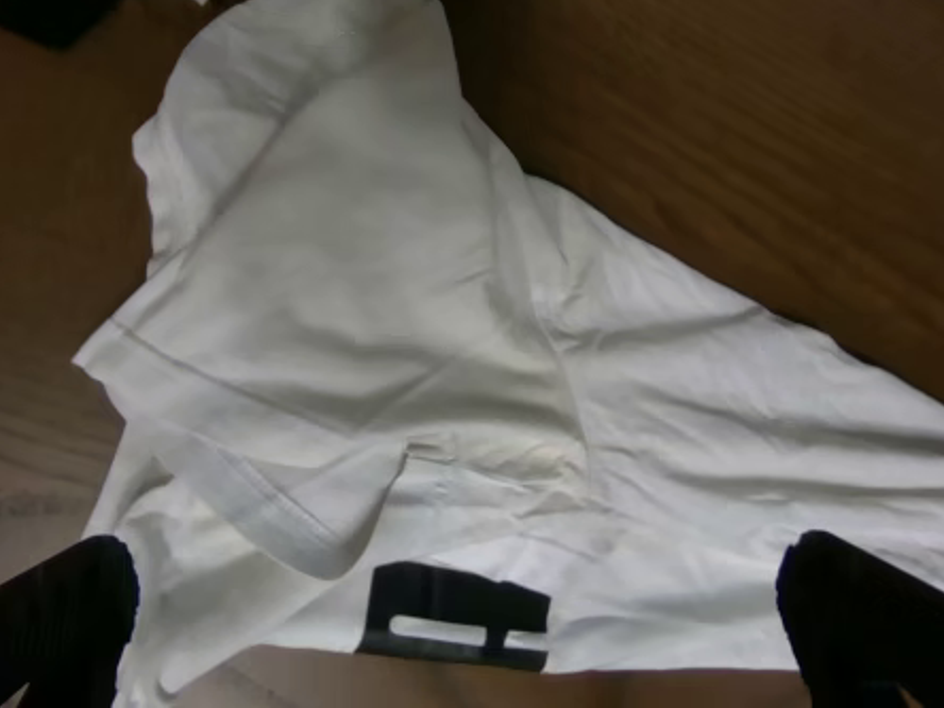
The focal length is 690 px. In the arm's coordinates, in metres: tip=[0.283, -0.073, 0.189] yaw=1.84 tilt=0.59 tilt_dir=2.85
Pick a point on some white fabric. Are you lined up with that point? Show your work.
White fabric: at (428, 379)
Going straight down, the gripper lands at: (300, 432)
Gap right in the picture ~ 0.052 m
Gap up in the picture ~ 0.020 m
Picture right, in the arm's axes = (cos(yaw), sin(yaw)) = (cos(1.84), sin(1.84)) = (-0.266, 0.964)
Picture up, in the arm's axes = (-sin(yaw), cos(yaw)) = (-0.964, -0.266)
Move = gap right * picture right + gap up * picture up = 0.052 * (-0.266, 0.964) + 0.020 * (-0.964, -0.266) = (-0.033, 0.045) m
New position = tip + move = (0.283, -0.073) + (-0.033, 0.045) = (0.250, -0.028) m
Distance to move = sqrt((-0.033)**2 + 0.045**2) = 0.056 m
Lined up (within 0.02 m)? 0.056 >= 0.02, so no
